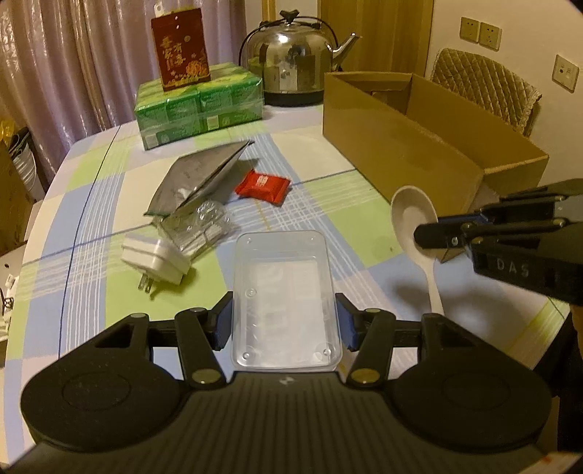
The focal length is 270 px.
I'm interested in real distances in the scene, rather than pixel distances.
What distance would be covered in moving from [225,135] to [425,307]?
44.8 cm

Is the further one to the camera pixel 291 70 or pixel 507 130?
pixel 291 70

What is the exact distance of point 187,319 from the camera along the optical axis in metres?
0.091

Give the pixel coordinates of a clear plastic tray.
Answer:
[286, 295]

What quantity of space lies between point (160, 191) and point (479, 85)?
2.988 feet

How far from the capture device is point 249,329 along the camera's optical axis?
123mm

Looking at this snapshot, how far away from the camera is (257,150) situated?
0.454m

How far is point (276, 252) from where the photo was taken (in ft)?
0.497

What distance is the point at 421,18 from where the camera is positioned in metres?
0.655

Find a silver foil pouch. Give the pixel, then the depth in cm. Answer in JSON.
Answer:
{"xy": [197, 179], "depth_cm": 31.3}

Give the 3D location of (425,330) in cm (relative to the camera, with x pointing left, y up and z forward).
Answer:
(-4.7, -3.3, 8.0)

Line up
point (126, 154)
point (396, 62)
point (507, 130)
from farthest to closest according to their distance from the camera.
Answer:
point (396, 62), point (126, 154), point (507, 130)

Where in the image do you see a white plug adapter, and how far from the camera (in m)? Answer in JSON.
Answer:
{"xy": [155, 259], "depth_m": 0.226}

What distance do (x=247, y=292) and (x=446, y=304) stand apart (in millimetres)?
219

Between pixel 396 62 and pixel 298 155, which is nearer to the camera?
pixel 298 155

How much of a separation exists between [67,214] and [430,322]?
0.506 meters

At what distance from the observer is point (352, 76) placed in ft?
1.339

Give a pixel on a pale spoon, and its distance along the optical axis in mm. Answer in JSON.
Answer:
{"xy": [407, 213], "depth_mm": 183}

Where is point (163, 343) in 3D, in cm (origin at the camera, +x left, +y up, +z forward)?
(4.7, -4.2, 8.9)

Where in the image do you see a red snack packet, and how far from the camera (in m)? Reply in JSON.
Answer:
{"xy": [263, 187], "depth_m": 0.352}

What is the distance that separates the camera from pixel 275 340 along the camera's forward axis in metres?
0.120

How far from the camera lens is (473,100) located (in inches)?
25.44
